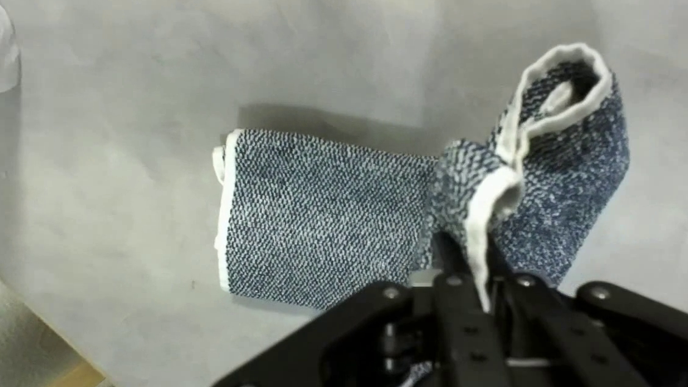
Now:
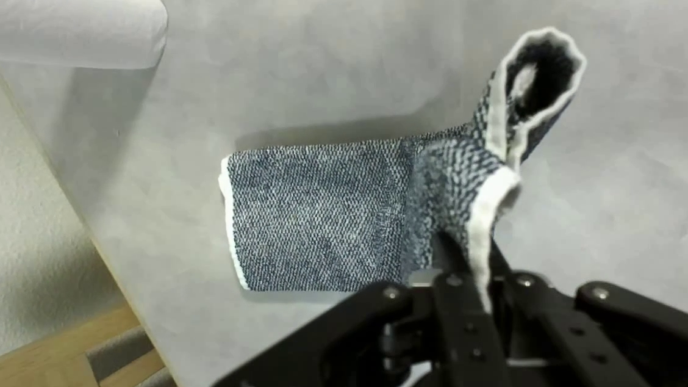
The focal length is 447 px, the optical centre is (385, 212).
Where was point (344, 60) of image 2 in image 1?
[236, 22]
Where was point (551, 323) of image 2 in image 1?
on the gripper
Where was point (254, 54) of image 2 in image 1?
[127, 41]
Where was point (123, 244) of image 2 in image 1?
[56, 297]
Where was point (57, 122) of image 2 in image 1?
out of view
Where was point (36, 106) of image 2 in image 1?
out of view
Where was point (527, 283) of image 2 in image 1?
on the gripper
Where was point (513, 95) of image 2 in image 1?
moved
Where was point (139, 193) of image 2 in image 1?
[53, 237]
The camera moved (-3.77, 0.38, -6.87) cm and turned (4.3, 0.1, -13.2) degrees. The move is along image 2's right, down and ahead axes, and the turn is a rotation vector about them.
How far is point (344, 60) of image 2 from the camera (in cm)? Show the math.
In image 1: (236, 22)
Lens distortion: small
With the camera's turn undone = (236, 22) rotated by (-4.3, -0.1, 13.2) degrees = (282, 32)
Shift in x = 282 - 344 = -62 px
Pixels from centre = 282 - 385 = -103 px
Depth = (focal length * move right - pixels from centre * move ahead) / shift = (447 * (-3.77) - (-103) * (-6.87)) / (-62) = (-1685.19 - 707.61) / (-62) = -2392.8 / (-62) = 38.6 cm
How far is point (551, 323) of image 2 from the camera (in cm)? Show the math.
In image 1: it moves with the camera, so can't triangulate
Depth: about 10.0 cm
